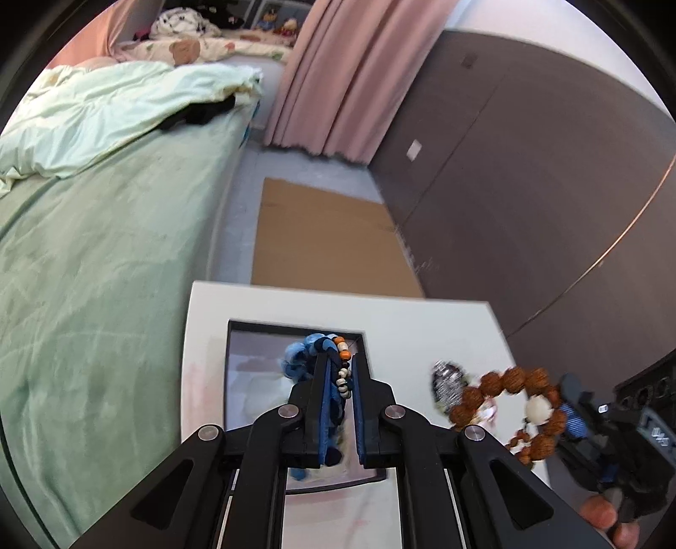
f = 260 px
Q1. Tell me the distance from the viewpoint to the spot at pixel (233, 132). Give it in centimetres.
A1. 50.1 centimeters

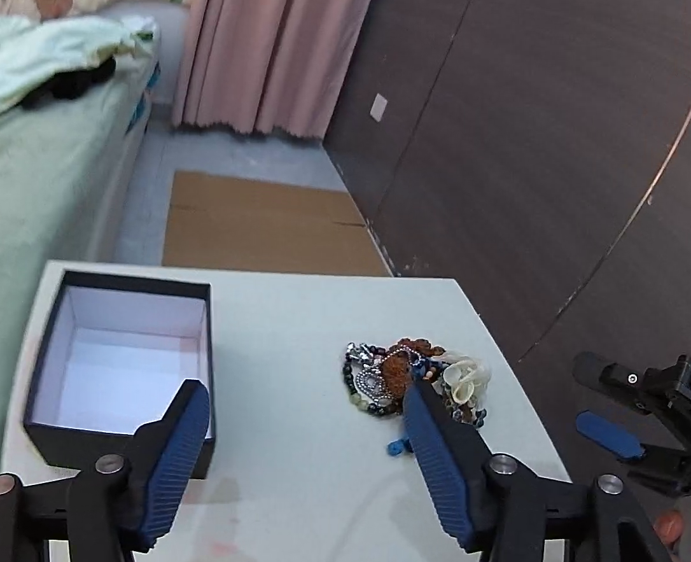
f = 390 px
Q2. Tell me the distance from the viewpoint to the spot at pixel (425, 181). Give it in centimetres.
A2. 111.1 centimeters

